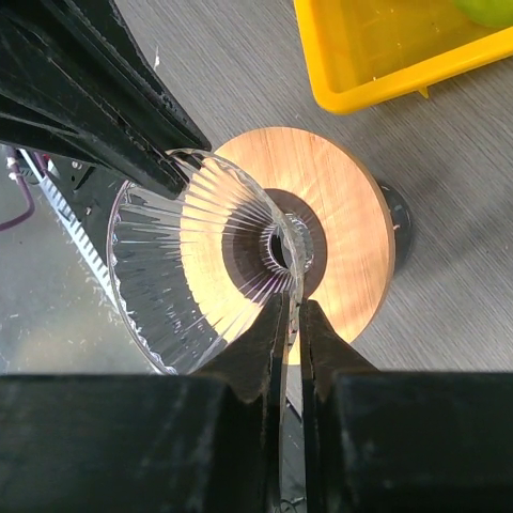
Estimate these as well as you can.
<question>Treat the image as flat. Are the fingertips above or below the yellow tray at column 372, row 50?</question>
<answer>below</answer>
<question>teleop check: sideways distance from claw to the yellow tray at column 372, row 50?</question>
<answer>right 5 centimeters</answer>
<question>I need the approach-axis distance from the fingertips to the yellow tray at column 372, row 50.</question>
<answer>24 centimeters</answer>
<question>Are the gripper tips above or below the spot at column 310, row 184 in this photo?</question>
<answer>below</answer>
